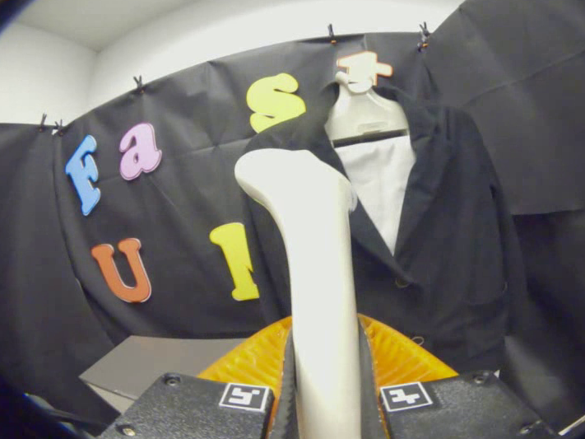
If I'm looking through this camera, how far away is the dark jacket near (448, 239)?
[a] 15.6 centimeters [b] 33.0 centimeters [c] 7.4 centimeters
b
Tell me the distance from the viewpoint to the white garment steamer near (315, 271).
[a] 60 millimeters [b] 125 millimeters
b
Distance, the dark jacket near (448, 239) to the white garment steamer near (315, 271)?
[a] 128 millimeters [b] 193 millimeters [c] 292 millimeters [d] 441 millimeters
c
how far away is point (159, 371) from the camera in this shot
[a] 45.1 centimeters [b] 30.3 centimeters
a
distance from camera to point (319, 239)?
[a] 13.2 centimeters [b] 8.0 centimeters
a
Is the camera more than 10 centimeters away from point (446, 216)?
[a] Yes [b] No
a
